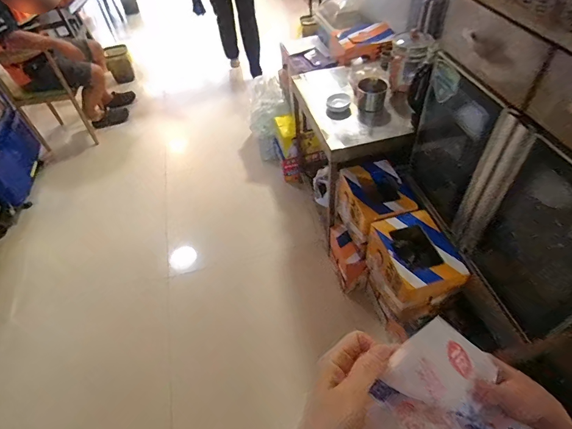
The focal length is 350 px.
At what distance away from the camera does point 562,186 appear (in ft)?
2.374

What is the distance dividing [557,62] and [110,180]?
8.421 ft

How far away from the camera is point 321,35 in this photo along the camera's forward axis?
1.778 meters

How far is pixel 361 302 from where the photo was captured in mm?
1517

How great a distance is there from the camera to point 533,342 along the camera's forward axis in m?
0.870

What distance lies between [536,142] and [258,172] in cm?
172.7

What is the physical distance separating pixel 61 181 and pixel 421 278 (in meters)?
2.188

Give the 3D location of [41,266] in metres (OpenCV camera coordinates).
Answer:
(-1.414, 0.302, 2.032)

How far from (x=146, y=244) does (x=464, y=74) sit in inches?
94.94

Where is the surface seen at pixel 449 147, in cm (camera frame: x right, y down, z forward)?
(57.0, -23.3, 122.2)

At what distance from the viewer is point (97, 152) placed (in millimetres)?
2406

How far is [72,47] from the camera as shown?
6.442ft

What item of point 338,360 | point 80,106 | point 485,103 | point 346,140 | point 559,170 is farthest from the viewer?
point 80,106

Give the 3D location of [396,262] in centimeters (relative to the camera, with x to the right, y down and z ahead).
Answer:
(34.8, 15.1, 111.0)

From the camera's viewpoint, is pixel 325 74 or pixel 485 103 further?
pixel 325 74

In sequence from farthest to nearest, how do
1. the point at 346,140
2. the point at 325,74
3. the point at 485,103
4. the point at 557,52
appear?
1. the point at 325,74
2. the point at 346,140
3. the point at 485,103
4. the point at 557,52

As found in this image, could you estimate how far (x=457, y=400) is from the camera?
0.979 feet

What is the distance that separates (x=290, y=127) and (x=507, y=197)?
1.151m

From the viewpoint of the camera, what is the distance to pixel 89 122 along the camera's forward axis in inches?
91.42

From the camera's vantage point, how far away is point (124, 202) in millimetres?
2600

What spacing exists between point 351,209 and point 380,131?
0.312 m

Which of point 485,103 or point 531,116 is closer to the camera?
point 531,116
